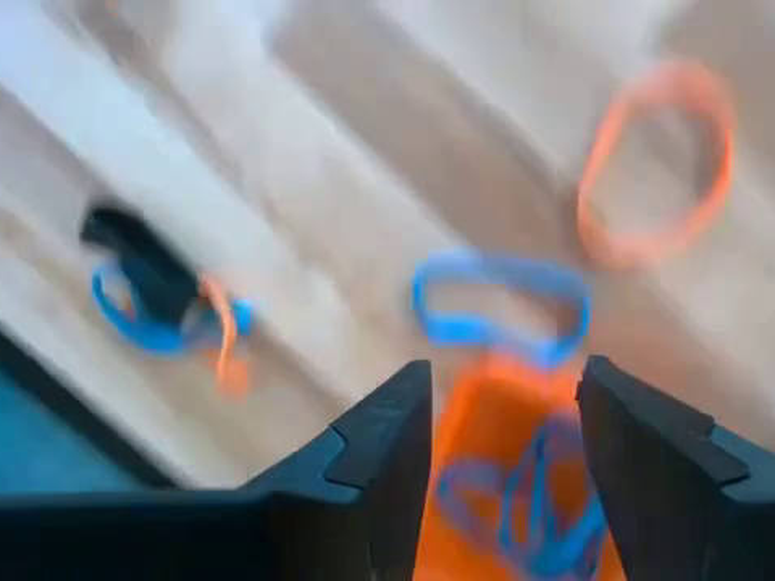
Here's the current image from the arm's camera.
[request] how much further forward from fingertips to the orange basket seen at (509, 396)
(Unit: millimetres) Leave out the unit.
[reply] 96
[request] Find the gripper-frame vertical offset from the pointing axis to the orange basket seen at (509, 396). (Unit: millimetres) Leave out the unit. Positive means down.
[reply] 64
